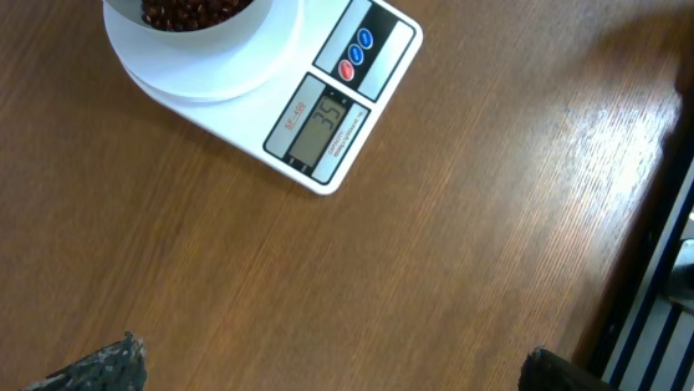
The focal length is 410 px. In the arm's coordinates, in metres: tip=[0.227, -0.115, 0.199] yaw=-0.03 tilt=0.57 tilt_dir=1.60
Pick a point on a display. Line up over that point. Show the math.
Display: pixel (317, 118)
Going straight down, the gripper lands at: (346, 301)
Error right in the image ~ -0.022 m
Error up in the image ~ 0.134 m
Image right, in the arm's axes = (cos(yaw), sin(yaw)) = (cos(-0.03), sin(-0.03)) = (1.000, -0.030)
Image up, in the arm's axes = (-sin(yaw), cos(yaw)) = (0.030, 1.000)
Move = error right * image right + error up * image up = -0.022 * (1.000, -0.030) + 0.134 * (0.030, 1.000) = (-0.018, 0.135) m
Goal = tip + move = (0.227, -0.115) + (-0.018, 0.135) = (0.209, 0.020) m
Length of the move = sqrt((-0.018)**2 + 0.135**2) = 0.136 m
Lined up before moving (within 0.02 m)? 0.136 >= 0.02, so no
